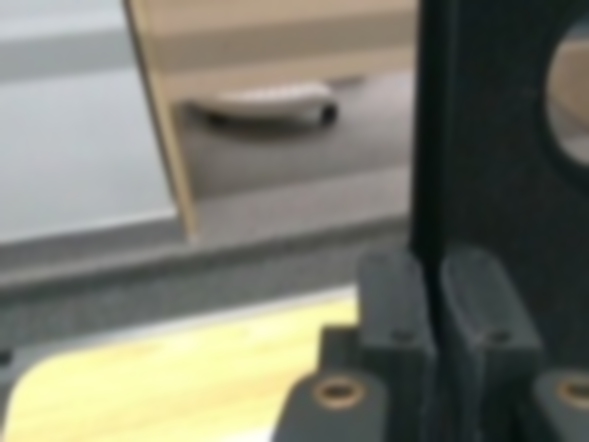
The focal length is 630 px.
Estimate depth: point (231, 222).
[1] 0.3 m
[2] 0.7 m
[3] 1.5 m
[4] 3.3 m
3
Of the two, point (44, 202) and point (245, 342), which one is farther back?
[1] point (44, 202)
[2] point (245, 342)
1
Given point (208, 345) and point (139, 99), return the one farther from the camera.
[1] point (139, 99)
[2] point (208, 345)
1
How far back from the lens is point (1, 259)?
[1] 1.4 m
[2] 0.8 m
1
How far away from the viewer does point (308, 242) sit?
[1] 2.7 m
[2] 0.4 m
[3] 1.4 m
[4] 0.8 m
3
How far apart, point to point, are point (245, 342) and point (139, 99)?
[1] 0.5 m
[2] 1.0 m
2
